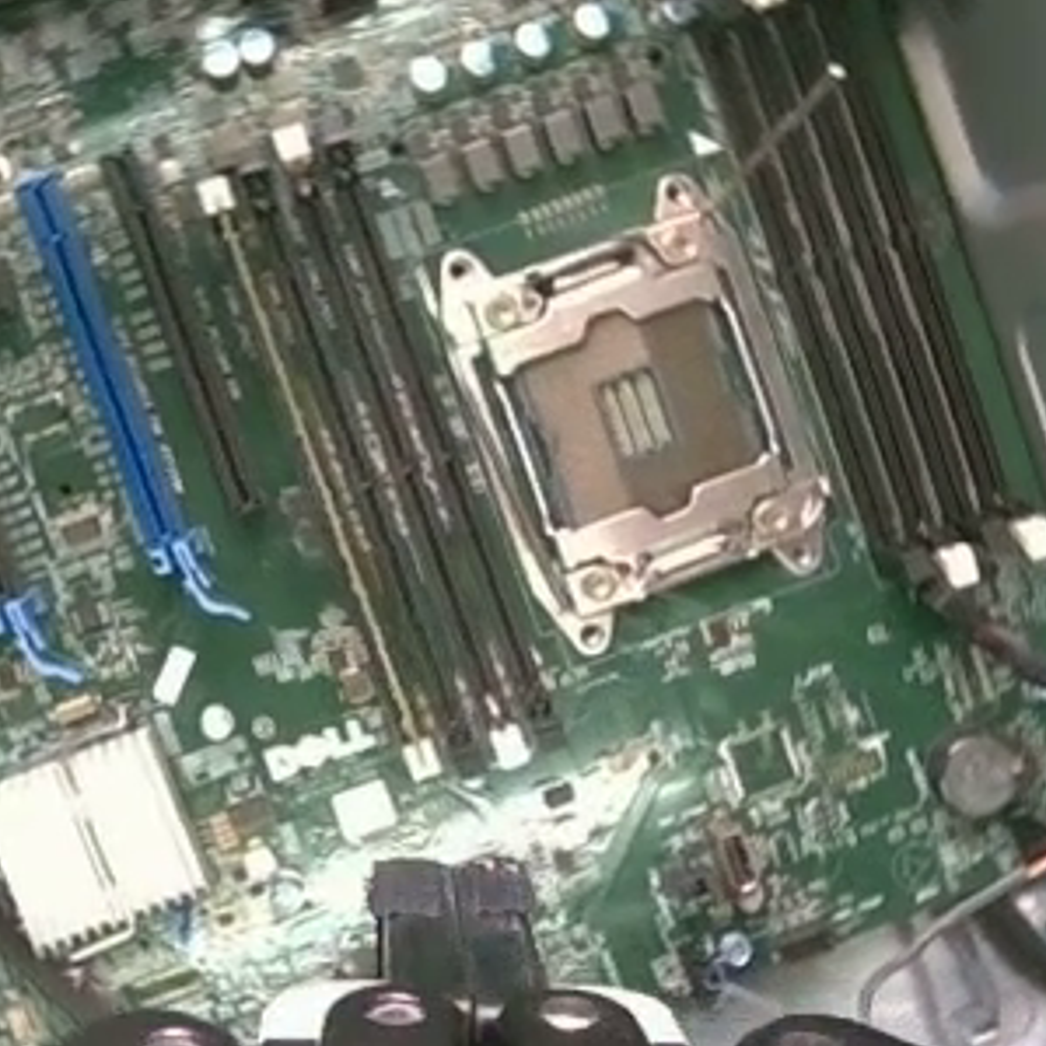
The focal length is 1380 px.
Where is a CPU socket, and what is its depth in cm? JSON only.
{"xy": [631, 404], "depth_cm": 33.4}
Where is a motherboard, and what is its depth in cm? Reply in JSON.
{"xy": [376, 358], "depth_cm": 33.1}
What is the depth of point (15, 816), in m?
0.323
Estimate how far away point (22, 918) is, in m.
0.328
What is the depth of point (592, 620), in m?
0.336
